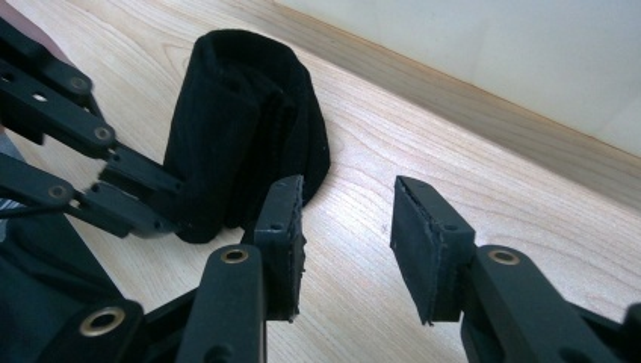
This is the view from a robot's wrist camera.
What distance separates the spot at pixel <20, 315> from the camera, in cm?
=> The depth of the spot at pixel <20, 315> is 25 cm.
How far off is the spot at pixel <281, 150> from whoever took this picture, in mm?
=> The spot at pixel <281, 150> has a depth from the camera of 168 mm.
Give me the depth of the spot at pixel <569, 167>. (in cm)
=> In this image, the depth of the spot at pixel <569, 167> is roughly 15 cm.
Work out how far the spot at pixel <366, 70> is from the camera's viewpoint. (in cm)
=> The spot at pixel <366, 70> appears at a camera distance of 19 cm.
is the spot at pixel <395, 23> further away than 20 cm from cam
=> Nope.
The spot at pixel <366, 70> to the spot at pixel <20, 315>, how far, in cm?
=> Going straight from the spot at pixel <366, 70> to the spot at pixel <20, 315> covers 32 cm.
